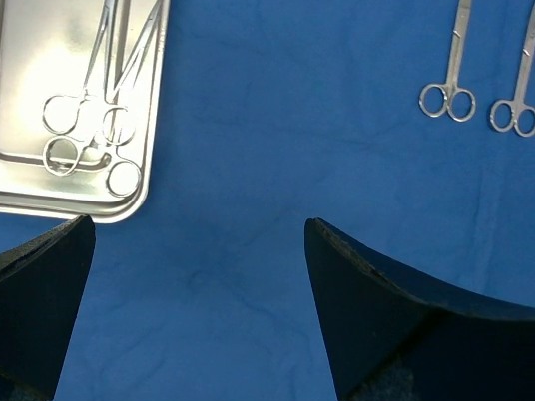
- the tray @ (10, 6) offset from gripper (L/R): Left by 15.0 cm.
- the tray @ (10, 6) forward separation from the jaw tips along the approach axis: 20.1 cm.
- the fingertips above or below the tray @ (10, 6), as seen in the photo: Below.
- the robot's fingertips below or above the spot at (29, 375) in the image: Above.
